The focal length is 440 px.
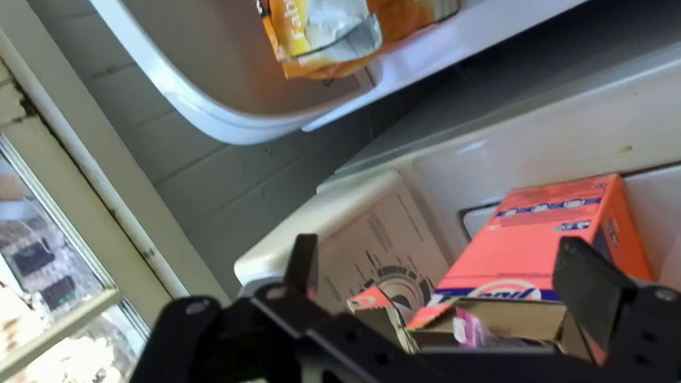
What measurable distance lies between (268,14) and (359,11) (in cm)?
7.6

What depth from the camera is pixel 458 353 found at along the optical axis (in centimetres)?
9.5

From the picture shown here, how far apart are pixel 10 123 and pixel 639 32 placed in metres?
0.648

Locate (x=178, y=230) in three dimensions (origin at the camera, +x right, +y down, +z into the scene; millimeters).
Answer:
(-213, 51, 586)

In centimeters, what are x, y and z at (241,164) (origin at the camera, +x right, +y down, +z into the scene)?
(-15.8, -4.4, 71.0)

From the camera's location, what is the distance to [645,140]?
0.351 meters

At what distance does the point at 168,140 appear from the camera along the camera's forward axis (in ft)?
2.041

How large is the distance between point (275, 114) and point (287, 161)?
14.32 inches

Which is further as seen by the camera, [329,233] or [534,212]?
[329,233]

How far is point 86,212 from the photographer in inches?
21.80

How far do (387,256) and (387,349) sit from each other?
0.399m

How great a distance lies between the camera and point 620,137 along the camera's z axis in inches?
14.18

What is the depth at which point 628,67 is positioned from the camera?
34.5 centimetres

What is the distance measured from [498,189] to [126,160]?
1.458ft

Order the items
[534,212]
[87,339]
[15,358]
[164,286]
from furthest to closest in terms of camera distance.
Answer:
[164,286] > [87,339] > [15,358] > [534,212]

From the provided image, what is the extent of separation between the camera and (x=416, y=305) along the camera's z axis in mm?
495

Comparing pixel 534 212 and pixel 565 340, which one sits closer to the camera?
pixel 565 340

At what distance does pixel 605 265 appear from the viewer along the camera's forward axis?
5.09 inches

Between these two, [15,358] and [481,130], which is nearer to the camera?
[481,130]

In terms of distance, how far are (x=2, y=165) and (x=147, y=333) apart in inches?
10.38

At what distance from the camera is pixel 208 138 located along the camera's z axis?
0.670 m

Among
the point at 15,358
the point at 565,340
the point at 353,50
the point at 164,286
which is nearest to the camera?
the point at 565,340

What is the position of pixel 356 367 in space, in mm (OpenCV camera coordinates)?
(3, 33, 81)
